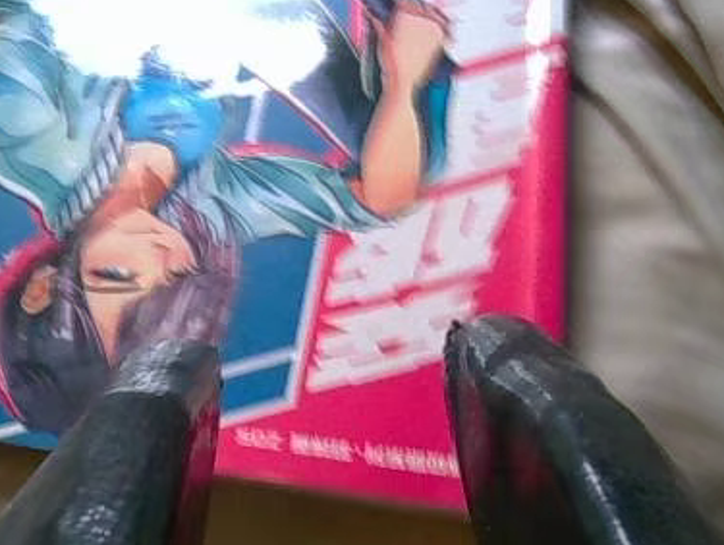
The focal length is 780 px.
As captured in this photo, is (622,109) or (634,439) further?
(622,109)

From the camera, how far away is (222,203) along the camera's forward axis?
0.517ft

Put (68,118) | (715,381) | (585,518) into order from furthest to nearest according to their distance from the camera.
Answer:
(68,118) → (715,381) → (585,518)

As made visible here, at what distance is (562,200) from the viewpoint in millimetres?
155

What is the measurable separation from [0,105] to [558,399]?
150 millimetres

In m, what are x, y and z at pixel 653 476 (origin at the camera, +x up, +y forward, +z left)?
(-0.017, 0.065, -0.024)

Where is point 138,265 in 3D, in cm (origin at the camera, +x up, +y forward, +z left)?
(0.1, 15.3, 4.5)

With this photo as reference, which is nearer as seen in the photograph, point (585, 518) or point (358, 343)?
point (585, 518)

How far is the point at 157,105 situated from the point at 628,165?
3.91 inches

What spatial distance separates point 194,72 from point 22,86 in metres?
0.041

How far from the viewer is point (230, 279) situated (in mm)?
150

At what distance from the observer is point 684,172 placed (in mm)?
152

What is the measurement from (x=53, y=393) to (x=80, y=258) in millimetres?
29

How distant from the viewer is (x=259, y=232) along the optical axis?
15.4cm

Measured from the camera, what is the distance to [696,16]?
0.159 metres

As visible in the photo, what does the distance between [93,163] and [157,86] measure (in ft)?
0.076

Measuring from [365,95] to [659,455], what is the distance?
4.50 inches

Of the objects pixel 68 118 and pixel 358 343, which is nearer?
pixel 358 343

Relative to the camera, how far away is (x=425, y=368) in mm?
140

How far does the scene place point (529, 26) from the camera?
6.64 inches

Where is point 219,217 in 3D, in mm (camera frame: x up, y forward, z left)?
(11, 156, 29)

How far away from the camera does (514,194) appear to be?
153 millimetres

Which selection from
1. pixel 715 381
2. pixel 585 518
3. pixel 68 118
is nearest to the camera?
pixel 585 518
